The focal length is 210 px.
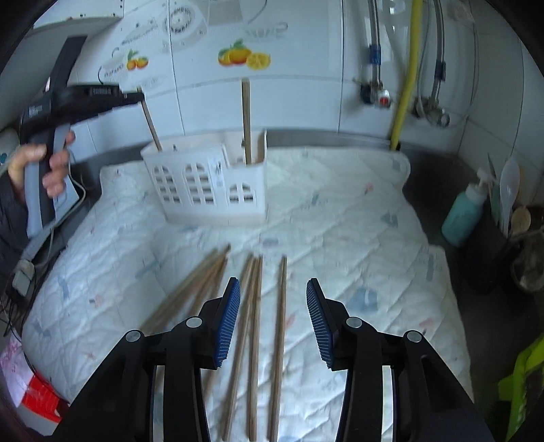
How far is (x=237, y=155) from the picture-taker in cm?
31.5

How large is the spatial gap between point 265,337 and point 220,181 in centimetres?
21.3

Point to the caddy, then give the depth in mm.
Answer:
(207, 185), 292 mm

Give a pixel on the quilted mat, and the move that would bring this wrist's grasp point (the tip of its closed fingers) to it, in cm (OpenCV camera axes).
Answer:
(340,238), offset (10.7, -2.5, 18.5)

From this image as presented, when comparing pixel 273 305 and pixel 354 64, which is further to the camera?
pixel 354 64

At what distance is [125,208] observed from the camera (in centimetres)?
39.9

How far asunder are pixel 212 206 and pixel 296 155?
7.44 inches

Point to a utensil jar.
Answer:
(486, 249)

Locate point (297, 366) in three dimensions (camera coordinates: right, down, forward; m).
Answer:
(0.027, 0.141, 0.184)

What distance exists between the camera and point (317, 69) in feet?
0.95

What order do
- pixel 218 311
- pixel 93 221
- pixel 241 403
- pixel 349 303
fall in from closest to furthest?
pixel 218 311 → pixel 241 403 → pixel 349 303 → pixel 93 221

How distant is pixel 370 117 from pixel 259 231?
1.032ft

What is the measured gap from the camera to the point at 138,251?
306 millimetres

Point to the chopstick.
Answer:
[151, 124]

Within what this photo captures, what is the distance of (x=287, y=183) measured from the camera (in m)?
0.43

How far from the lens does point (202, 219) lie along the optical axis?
0.34m

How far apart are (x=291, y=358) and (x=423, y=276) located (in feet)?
0.72

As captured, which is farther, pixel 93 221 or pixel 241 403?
pixel 93 221

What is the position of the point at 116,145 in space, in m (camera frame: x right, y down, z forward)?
(-0.420, -0.233, 0.417)

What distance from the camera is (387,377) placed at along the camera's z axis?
15.9 centimetres

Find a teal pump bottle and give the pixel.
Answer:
(464, 213)

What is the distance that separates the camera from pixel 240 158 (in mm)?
318
